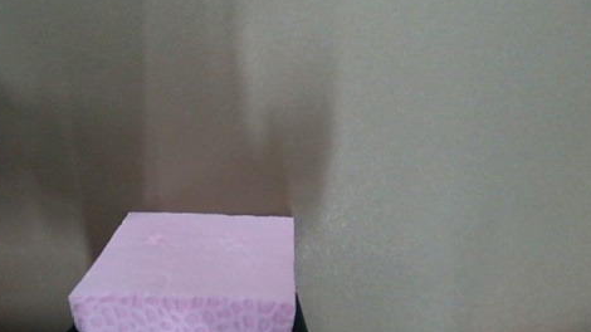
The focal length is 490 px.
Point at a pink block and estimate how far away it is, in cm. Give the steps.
Pixel: (185, 304)
Edges: (79, 330), (291, 330)
Span in pixels = 291 − 79 = 212 px
Actual span ≈ 5.5 cm
Distance from the camera = focal length × actual span / span in pixels = 490 × 5.5 / 212 = 12.7 cm
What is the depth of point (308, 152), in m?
0.172
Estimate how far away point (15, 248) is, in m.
0.183
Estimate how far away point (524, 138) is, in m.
0.169
